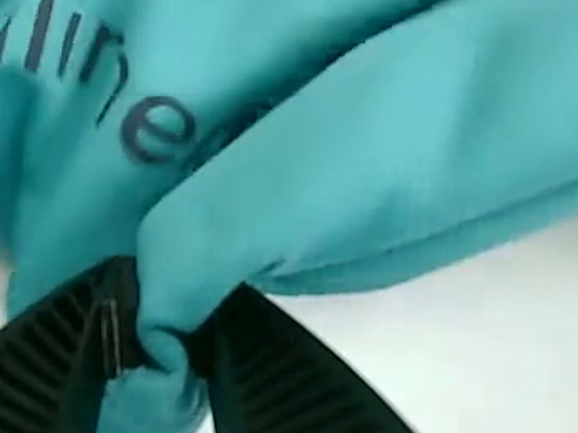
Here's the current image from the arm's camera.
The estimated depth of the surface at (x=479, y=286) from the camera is 18.0 centimeters.
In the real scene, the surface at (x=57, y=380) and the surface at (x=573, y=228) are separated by 12.3 centimeters, point to point.
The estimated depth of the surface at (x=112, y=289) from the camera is 11.9 centimeters.
